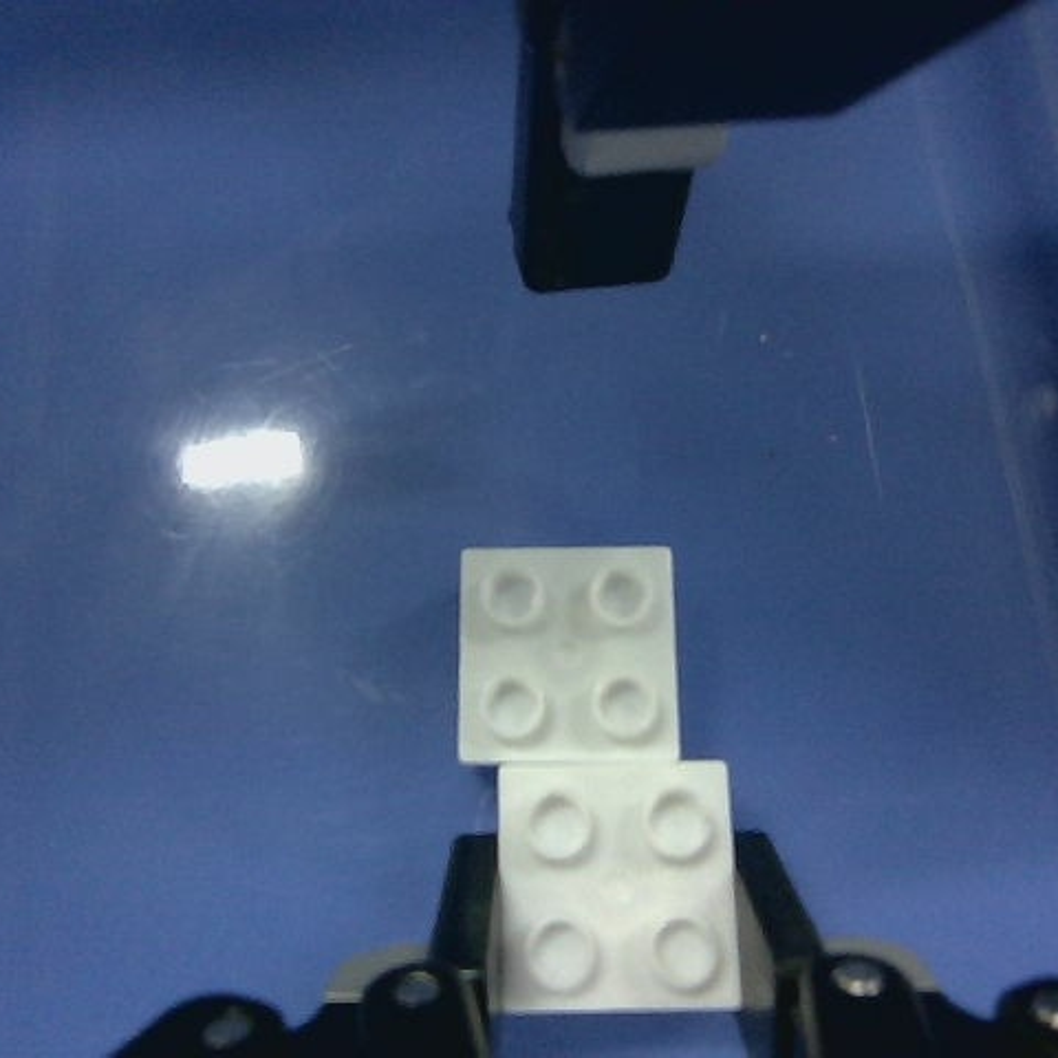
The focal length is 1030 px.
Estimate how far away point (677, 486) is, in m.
0.18
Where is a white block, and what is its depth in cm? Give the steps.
Position in the image: (565, 627)
Opposite edges: (462, 657), (674, 654)
Size in pixels = sqrt((674 - 462)^2 + (657 - 654)^2) = 212 px
Physical size: about 3.1 cm
Depth = focal length * physical size / size in pixels = 1030 * 3.1 / 212 = 15.1 cm
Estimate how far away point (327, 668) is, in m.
0.17
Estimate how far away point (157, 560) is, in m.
0.18
